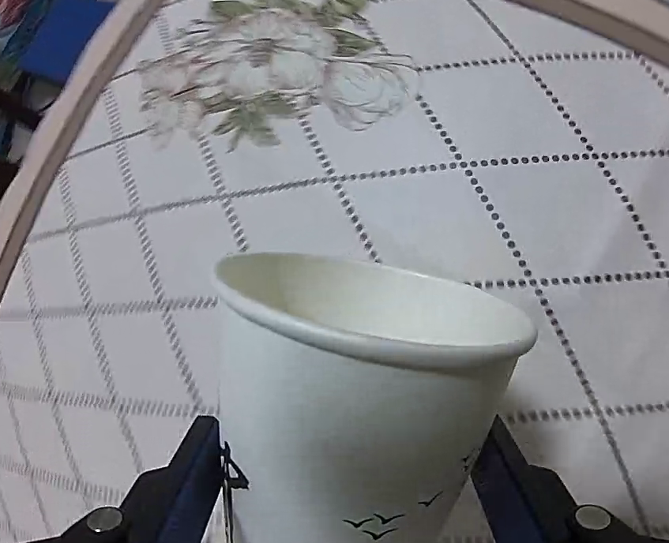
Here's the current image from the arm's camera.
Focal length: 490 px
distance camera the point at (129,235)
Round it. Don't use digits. twenty-seven centimetres
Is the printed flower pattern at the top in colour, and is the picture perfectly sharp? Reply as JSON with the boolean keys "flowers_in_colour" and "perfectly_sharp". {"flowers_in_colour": true, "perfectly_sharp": false}
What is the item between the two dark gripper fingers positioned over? It is over a white surface with a dotted grid and a floral print.
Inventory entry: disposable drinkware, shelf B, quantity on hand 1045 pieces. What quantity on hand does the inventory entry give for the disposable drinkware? The entry gives a quantity on hand of 1045 pieces.
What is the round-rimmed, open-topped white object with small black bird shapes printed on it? A paper cup
